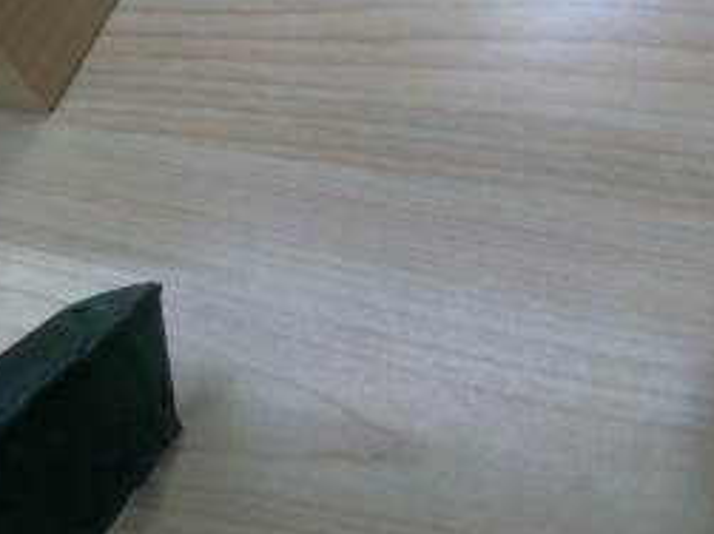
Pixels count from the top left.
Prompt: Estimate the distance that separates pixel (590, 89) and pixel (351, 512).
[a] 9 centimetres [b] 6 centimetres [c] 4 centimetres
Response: a

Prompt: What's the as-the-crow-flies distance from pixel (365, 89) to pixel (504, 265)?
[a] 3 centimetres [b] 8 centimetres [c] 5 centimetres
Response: c

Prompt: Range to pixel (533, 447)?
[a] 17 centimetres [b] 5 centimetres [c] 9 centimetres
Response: c

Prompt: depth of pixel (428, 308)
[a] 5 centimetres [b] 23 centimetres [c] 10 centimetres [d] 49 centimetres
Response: c

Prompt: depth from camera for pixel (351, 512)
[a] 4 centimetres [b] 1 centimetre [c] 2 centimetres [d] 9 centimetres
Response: d

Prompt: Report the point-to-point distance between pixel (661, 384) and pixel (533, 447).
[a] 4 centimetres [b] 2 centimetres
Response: b

